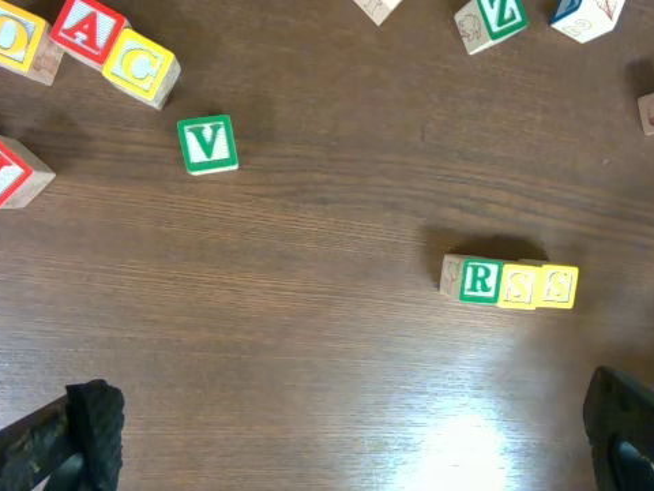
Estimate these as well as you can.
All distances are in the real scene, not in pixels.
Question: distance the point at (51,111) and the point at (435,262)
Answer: Approx. 27.0 cm.

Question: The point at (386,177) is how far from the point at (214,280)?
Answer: Approx. 13.7 cm.

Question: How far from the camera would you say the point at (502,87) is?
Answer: Approx. 32.1 cm.

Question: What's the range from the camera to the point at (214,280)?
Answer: Approx. 29.8 cm.

